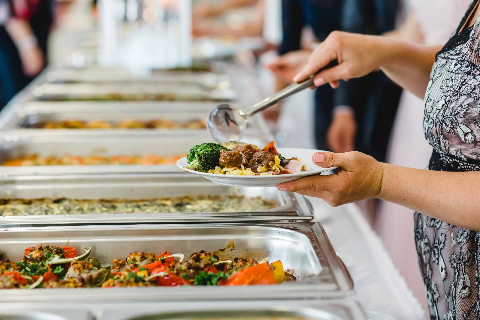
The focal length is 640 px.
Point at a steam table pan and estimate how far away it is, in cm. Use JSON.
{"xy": [130, 92], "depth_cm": 188.4}
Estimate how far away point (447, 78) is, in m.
0.876
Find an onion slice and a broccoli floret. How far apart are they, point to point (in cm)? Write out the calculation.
Onion slice: at (68, 259), depth ≈ 85.2 cm
Broccoli floret: at (204, 156), depth ≈ 85.9 cm
Offset in the image plane ≈ 22.8 cm
Depth offset = 85.9 − 85.2 = 0.7 cm
Straight-line distance = √(offset in the image plane² + depth offset²) = √(22.8² + 0.7²) = 22.8 cm
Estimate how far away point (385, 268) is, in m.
1.032
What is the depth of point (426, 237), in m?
0.966
